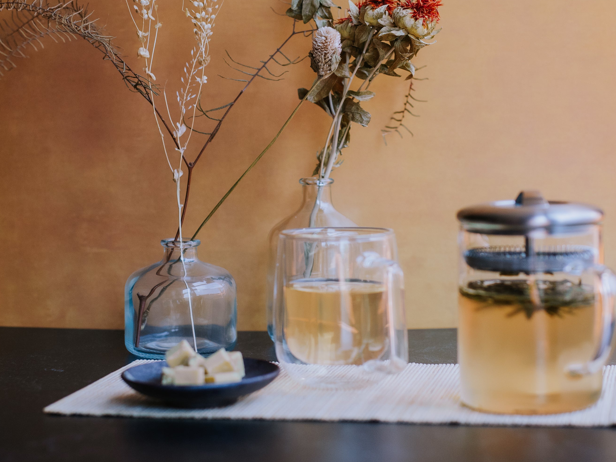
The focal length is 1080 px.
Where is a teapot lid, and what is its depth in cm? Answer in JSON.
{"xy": [528, 216], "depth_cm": 68.4}
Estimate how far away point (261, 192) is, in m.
1.046
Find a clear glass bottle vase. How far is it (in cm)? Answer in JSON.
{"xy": [303, 219], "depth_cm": 98.0}
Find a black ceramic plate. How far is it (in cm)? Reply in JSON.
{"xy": [199, 393], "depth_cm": 71.2}
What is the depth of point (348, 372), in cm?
74.7
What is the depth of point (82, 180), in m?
1.066
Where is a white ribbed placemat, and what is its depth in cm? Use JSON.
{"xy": [369, 402], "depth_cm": 73.7}
